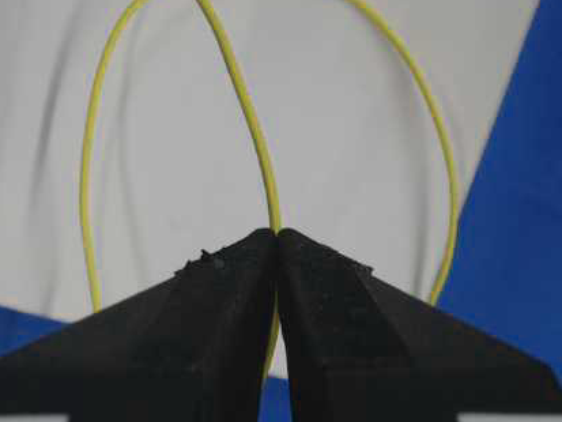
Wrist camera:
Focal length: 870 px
Q1. how far is point [202, 271] from point [483, 199] in real life
Report lengths in centimetres.
A1. about 18.2 centimetres

Q2. From this vantage point, how far off is point [483, 199] in centimetres?
A2. about 28.3 centimetres

Q3. Which lies at the greater depth: point [8, 26] or point [191, 419]?
A3. point [8, 26]

